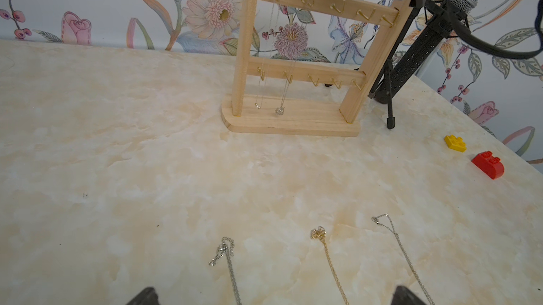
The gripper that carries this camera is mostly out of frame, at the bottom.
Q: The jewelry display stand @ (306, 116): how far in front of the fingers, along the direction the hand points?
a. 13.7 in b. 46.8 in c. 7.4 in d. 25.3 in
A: a.
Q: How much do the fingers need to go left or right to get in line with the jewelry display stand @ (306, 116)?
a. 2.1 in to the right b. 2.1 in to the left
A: a.
